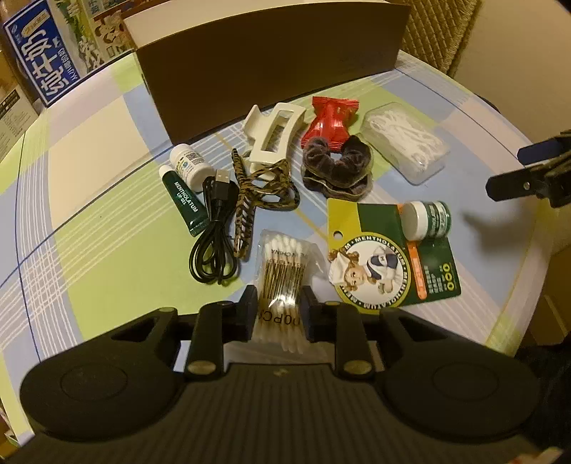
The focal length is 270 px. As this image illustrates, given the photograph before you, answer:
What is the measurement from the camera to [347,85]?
1.013 ft

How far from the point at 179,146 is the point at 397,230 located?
20.8cm

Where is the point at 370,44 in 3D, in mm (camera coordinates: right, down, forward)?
(115, -233, 269)

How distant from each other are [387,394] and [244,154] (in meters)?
0.234

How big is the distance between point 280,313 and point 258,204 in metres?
0.101

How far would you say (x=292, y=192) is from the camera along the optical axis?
226 millimetres

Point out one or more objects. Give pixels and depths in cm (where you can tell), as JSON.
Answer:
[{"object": "green lip gel tube", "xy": [186, 203], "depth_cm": 21.5}, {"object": "white bottle", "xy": [187, 166], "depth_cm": 21.6}, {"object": "black USB cable", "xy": [214, 232]}, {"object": "small jar", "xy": [427, 220], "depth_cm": 17.7}, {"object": "red snack packet", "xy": [330, 120], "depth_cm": 24.1}]

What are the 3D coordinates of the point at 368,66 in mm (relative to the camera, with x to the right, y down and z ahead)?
(119, -218, 303)

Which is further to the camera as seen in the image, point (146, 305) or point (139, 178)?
point (139, 178)

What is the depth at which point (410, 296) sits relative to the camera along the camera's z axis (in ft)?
0.581

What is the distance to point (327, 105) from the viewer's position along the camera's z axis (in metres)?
0.250

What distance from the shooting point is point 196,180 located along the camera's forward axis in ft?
0.712

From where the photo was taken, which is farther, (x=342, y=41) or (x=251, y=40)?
(x=342, y=41)

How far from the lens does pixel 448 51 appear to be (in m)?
0.558

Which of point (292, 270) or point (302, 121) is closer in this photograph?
point (292, 270)

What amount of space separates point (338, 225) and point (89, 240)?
232 millimetres

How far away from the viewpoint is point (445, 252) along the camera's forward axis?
0.192 m

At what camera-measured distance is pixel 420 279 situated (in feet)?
0.601
